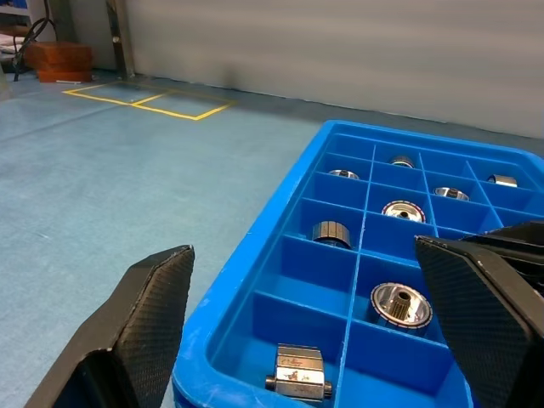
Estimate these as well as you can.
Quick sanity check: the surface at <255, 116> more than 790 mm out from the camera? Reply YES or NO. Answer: NO
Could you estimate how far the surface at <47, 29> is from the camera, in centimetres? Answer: It's 80.9 cm away.
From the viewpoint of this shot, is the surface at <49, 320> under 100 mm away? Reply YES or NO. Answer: NO
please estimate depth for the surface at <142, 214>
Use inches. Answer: Depth: 11.9 in.
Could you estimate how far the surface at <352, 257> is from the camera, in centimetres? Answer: Close to 21.3 cm.
